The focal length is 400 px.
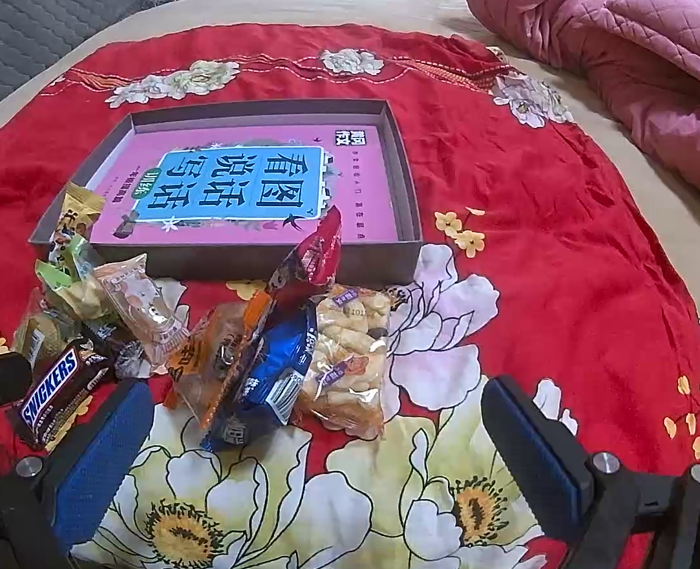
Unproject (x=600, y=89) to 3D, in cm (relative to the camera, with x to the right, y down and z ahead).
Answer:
(47.7, -35.2, 56.8)

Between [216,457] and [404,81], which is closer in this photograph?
[216,457]

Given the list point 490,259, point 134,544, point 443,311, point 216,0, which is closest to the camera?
point 134,544

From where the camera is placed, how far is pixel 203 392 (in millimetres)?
168

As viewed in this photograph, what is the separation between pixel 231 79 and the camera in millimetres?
466

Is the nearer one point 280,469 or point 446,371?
point 280,469

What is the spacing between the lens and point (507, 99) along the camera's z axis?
472mm

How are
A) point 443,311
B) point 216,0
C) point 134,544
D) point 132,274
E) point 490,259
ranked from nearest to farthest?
point 134,544 → point 132,274 → point 443,311 → point 490,259 → point 216,0

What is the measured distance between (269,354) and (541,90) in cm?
54.1

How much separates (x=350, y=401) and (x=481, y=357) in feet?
0.277

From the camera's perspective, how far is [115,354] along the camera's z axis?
0.661 ft

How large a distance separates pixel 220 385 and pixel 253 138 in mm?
300

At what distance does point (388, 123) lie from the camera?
0.381 meters

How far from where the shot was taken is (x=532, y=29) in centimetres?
59.4

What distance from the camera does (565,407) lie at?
20.3cm

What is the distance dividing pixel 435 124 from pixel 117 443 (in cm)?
41.4

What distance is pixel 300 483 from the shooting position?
176 millimetres

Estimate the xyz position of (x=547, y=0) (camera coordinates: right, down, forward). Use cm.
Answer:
(39.9, -54.0, 55.4)

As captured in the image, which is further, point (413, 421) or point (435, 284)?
point (435, 284)

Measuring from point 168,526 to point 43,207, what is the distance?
331 mm

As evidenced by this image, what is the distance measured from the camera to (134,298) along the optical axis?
215mm

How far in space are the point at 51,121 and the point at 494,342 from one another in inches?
23.98

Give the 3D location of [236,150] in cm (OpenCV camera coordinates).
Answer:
(-11.1, -13.2, 36.6)
